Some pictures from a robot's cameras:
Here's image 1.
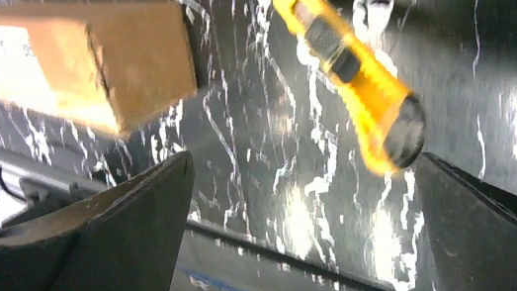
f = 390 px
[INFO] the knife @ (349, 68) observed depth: 18 cm.
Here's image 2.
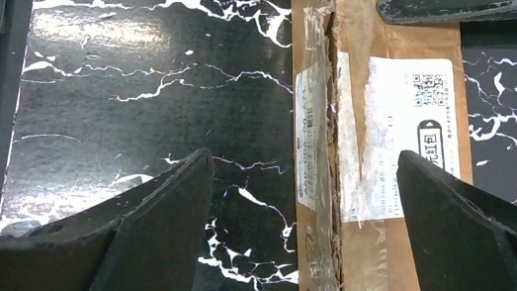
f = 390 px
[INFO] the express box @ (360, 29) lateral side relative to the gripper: Right.
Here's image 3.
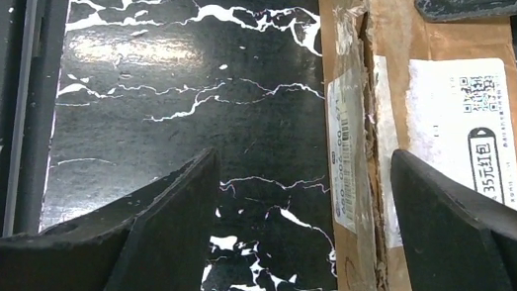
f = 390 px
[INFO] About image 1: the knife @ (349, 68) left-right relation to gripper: Right.
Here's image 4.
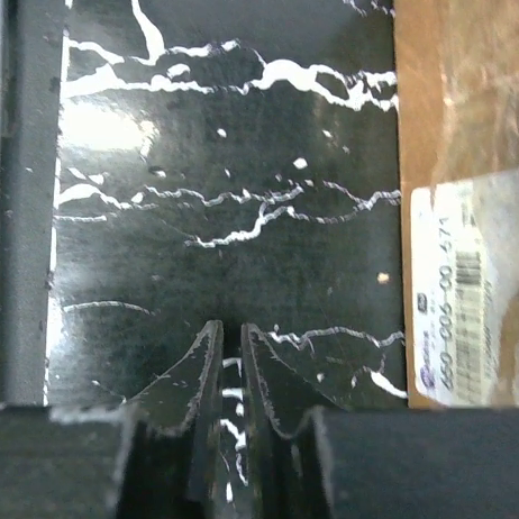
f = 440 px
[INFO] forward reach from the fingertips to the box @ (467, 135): 3 cm.
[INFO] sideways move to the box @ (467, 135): Right 7 cm.
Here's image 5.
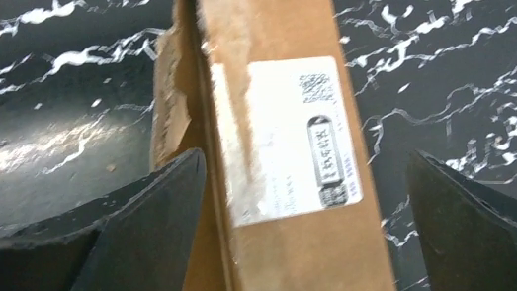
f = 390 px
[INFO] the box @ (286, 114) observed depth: 19 cm.
